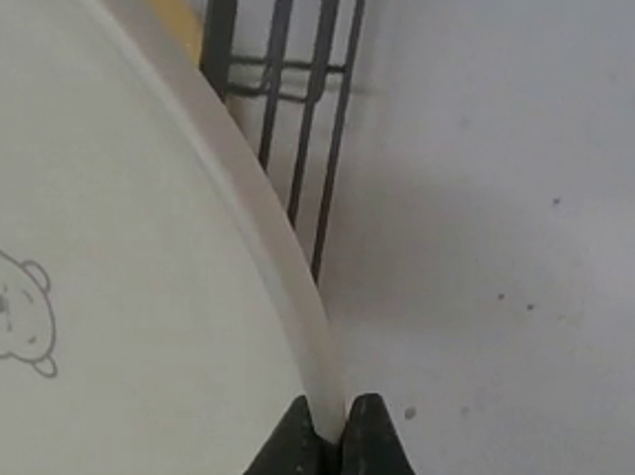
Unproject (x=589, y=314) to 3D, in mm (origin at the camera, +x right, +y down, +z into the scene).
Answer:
(90, 26, 283)

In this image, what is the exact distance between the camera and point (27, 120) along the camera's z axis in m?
0.157

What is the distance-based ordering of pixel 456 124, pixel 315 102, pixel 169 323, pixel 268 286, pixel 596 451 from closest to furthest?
pixel 268 286 → pixel 169 323 → pixel 596 451 → pixel 456 124 → pixel 315 102

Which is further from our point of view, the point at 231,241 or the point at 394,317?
the point at 394,317

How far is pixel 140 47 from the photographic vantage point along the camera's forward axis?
0.403 ft

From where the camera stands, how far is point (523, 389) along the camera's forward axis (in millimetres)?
296

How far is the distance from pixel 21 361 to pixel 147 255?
0.050m

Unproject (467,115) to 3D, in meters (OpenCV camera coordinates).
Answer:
(0.054, -0.043, 0.315)

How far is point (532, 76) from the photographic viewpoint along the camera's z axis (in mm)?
299

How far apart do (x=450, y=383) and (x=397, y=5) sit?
0.143 m

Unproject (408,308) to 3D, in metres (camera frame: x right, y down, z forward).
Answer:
(0.035, 0.027, 0.329)

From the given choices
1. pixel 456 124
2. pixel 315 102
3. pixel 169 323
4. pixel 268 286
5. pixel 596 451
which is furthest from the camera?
pixel 315 102

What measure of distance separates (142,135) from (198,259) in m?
0.022

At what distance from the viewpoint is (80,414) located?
0.600ft

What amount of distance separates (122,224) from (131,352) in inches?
1.07

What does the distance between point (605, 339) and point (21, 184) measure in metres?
0.192

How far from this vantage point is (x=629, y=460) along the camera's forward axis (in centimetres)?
27.1

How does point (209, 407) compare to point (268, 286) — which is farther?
point (209, 407)

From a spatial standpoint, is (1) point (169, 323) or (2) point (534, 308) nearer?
(1) point (169, 323)

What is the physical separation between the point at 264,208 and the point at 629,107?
0.186m

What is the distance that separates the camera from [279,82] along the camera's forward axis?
0.372m

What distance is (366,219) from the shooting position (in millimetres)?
342

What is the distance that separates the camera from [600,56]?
28.3 centimetres
